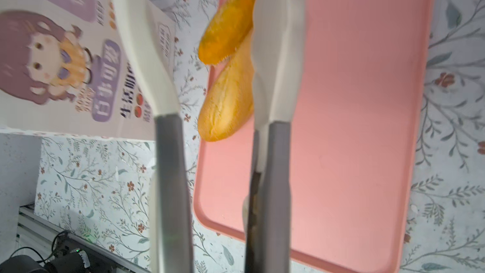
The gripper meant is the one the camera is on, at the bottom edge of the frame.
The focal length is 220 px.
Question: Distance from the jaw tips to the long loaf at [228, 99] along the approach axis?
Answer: 21.8 cm

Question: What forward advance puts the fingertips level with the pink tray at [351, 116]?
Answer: 18.6 cm

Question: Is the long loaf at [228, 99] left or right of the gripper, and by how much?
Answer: right 1.1 cm

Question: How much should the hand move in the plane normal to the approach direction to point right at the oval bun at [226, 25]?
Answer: right 0.9 cm and up 8.2 cm

